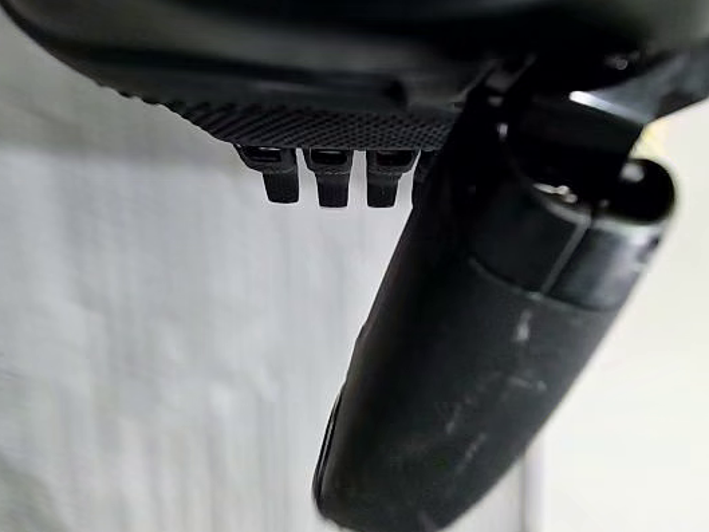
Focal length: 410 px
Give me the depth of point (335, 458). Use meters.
0.078m.
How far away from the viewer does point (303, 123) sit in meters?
0.080m.
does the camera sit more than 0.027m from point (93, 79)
Yes.
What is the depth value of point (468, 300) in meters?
0.055m.
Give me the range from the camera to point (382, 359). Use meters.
0.066m.
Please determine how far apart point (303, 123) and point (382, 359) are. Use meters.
0.048m.
